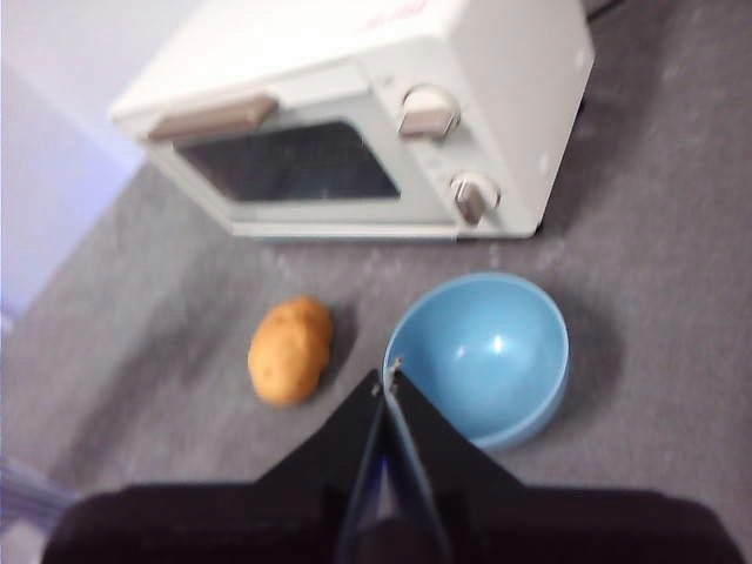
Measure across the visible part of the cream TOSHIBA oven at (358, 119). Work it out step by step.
Real span ~ 40.2 cm
Opposite edges: (113, 119), (573, 119)
Span in the image = 573 - 113 = 460 px
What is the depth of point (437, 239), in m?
0.47
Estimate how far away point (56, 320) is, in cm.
75.6
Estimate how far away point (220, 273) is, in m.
0.63
